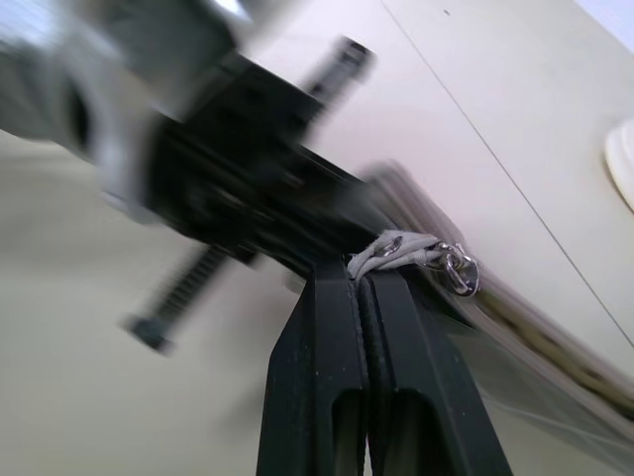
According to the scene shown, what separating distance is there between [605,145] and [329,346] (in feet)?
1.386

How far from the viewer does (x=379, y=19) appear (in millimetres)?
390

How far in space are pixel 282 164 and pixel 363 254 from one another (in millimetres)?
38

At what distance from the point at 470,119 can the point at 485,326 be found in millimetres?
290

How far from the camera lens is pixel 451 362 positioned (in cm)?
6.2

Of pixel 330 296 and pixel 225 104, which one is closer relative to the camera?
pixel 330 296

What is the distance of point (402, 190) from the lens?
0.113m

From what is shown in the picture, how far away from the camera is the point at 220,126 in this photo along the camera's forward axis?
0.351 ft

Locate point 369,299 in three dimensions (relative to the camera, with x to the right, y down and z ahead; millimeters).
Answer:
(11, 12, 73)

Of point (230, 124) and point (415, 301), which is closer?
point (415, 301)

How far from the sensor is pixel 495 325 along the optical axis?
0.093 meters

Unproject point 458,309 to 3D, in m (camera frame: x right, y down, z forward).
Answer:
(0.034, 0.017, 0.092)

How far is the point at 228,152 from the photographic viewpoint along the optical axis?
0.105m

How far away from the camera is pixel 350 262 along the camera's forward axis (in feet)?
0.283

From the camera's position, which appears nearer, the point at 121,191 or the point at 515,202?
the point at 121,191

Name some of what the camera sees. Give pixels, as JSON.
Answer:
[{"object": "small metal ring", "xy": [460, 270]}]

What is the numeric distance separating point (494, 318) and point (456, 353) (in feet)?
0.116

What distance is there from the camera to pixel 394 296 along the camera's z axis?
73mm
